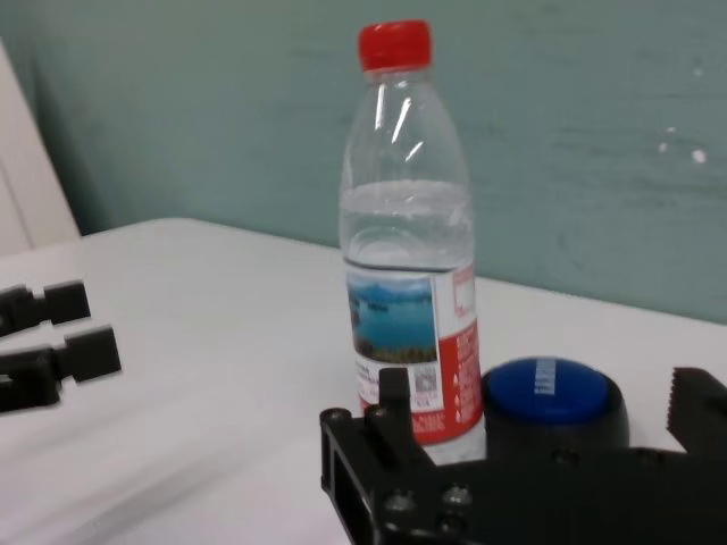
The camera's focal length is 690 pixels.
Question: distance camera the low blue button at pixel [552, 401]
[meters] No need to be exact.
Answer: 0.36

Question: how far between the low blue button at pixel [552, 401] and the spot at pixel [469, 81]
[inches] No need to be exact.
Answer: 13

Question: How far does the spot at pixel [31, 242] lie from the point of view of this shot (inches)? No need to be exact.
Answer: 42

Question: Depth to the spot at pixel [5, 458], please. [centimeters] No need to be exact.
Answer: 41

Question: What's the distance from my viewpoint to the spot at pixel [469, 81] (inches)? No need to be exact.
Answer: 24

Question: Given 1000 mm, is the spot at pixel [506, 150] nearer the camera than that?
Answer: Yes

